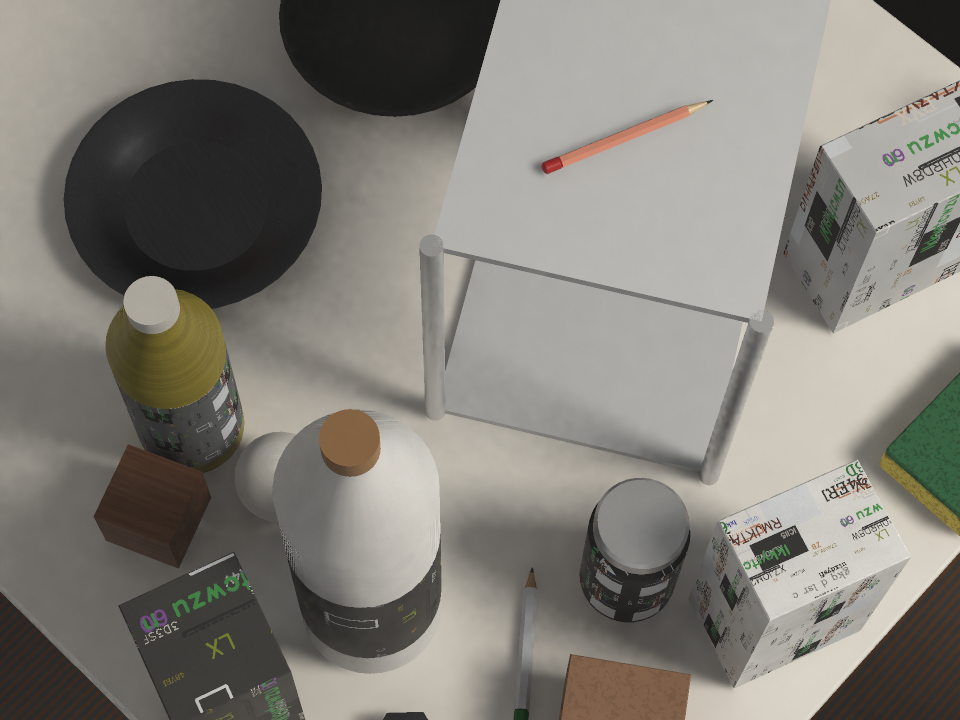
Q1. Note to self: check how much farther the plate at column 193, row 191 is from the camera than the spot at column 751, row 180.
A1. The gap is 0.27m.

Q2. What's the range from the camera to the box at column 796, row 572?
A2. Close to 1.19m.

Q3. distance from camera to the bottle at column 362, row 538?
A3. I'd estimate 1.11m.

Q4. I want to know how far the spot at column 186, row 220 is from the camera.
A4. I'd say 1.44m.

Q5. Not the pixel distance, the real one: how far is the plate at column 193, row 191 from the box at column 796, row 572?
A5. roughly 0.51m

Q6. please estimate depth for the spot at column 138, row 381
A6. The spot at column 138, row 381 sits about 1.25m away.

